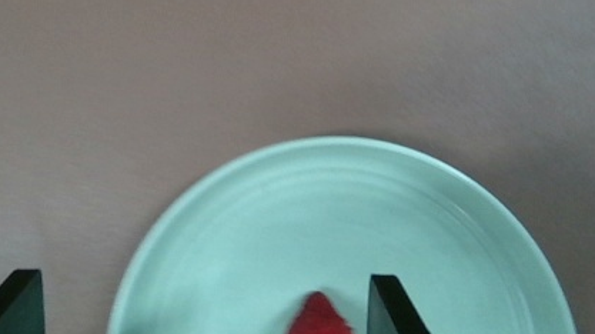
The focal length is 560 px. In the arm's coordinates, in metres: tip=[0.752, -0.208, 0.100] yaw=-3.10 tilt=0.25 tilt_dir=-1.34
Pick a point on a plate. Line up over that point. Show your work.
Plate: pixel (210, 249)
Where the gripper would land: (230, 259)
Error right in the picture ~ -0.010 m
Error up in the picture ~ 0.005 m
Picture right, in the arm's axes = (cos(yaw), sin(yaw)) = (cos(-3.10), sin(-3.10)) = (-0.999, -0.042)
Picture up, in the arm's axes = (-sin(yaw), cos(yaw)) = (0.042, -0.999)
Move = error right * picture right + error up * picture up = -0.010 * (-0.999, -0.042) + 0.005 * (0.042, -0.999) = (0.010, -0.005) m
Goal = tip + move = (0.752, -0.208) + (0.010, -0.005) = (0.762, -0.213) m
Distance to move = sqrt(0.010**2 + (-0.005)**2) = 0.011 m
Already lined up (within 0.02 m)? 0.011 < 0.02, so yes
